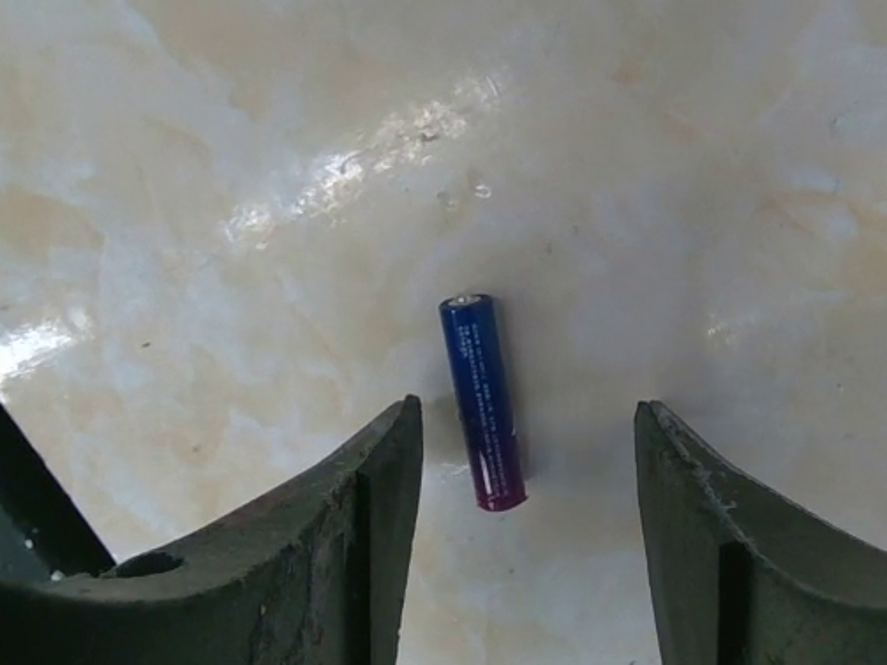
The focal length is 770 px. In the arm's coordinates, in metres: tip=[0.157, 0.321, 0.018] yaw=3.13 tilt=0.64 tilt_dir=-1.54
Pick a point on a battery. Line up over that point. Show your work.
Battery: pixel (471, 328)
Going straight down, the gripper lands at: (528, 405)
Offset right in the picture ~ -0.010 m
Offset up in the picture ~ 0.017 m
Picture right, in the arm's axes = (cos(yaw), sin(yaw)) = (cos(3.13), sin(3.13)) = (-1.000, 0.012)
Picture up, in the arm's axes = (-sin(yaw), cos(yaw)) = (-0.012, -1.000)
Move = offset right * picture right + offset up * picture up = -0.010 * (-1.000, 0.012) + 0.017 * (-0.012, -1.000) = (0.010, -0.017) m
Goal = tip + move = (0.157, 0.321) + (0.010, -0.017) = (0.167, 0.304) m
Distance to move = sqrt(0.010**2 + (-0.017)**2) = 0.01972 m
Lined up already (within 0.02 m)? 0.01972 < 0.02, so yes
